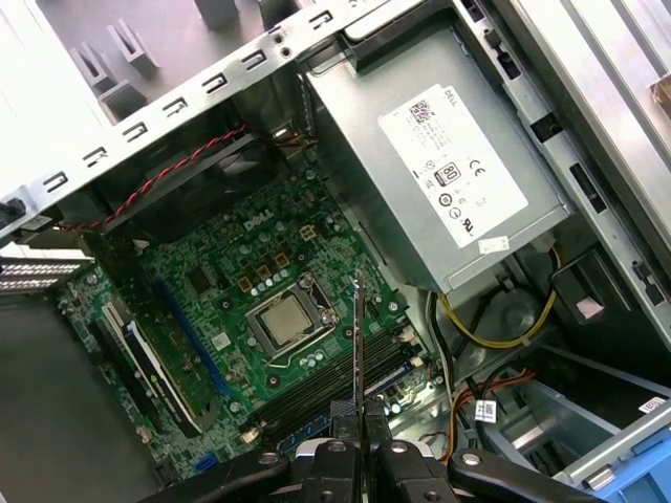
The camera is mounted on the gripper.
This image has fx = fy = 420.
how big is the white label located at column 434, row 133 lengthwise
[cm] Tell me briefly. 7.7 centimeters.
